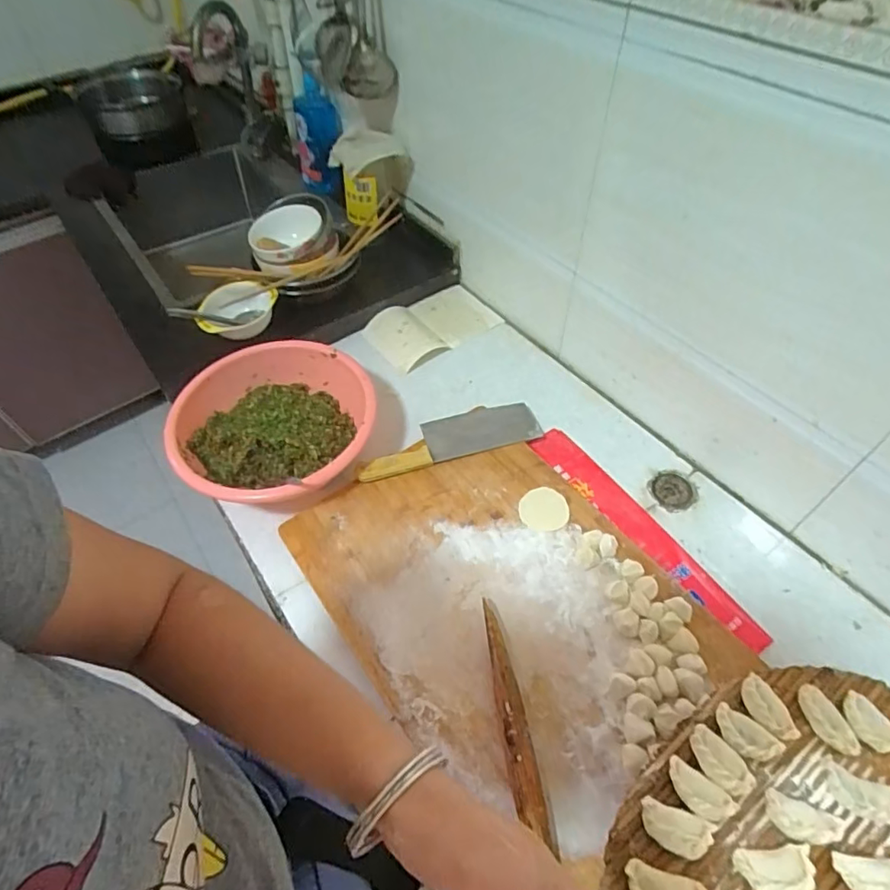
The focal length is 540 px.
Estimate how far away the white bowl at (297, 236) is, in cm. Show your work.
Endpoints: (258, 265), (330, 224)
Real size ≈ 14.9 cm
Size in pixels = √((330 − 258)² + (265 − 224)²) = 83 px
Distance from the camera = focal length × real size / size in pixels = 540 × 14.9 / 83 = 96.9 cm
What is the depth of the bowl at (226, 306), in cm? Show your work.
Endpoints: (168, 308), (261, 332)
Real size ≈ 16.9 cm
Size in pixels = √((261 − 168)² + (332 − 308)²) = 96 px
Distance from the camera = focal length × real size / size in pixels = 540 × 16.9 / 96 = 95.1 cm
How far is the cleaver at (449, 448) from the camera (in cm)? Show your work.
Endpoints: (358, 473), (541, 425)
Real size ≈ 28.5 cm
Size in pixels = √((541 − 358)² + (473 − 425)²) = 189 px
Distance from the camera = focal length × real size / size in pixels = 540 × 28.5 / 189 = 81.4 cm
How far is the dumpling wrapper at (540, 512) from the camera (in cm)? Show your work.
Endpoints: (517, 510), (570, 510)
Real size ≈ 7.2 cm
Size in pixels = 570 − 517 = 53 px
Distance from the camera = focal length × real size / size in pixels = 540 × 7.2 / 53 = 73.4 cm
